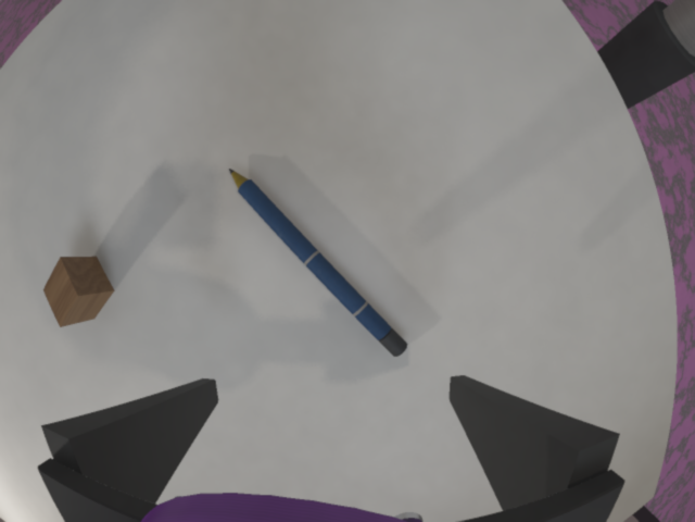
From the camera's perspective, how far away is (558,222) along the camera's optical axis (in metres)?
0.154

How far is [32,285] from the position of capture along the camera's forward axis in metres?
0.176

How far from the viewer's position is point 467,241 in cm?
15.8

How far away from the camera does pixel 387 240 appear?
0.524 ft

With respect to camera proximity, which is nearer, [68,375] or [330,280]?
[330,280]

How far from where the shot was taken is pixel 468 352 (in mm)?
159

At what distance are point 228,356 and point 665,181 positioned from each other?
1440mm

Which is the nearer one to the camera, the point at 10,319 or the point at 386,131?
the point at 386,131

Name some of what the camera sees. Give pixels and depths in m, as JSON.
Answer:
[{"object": "pen", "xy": [319, 265], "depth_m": 0.152}, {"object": "block", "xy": [77, 289], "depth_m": 0.137}]

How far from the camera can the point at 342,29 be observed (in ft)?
0.519

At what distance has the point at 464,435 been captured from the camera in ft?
0.524

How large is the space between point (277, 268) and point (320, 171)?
5.7cm

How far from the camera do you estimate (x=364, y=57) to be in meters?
0.158

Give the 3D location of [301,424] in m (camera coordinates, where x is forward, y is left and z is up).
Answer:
(0.164, 0.027, -0.097)

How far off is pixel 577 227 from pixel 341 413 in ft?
0.595

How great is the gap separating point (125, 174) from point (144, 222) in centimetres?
4.1

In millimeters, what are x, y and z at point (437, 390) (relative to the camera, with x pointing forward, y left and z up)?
(160, -51, -74)
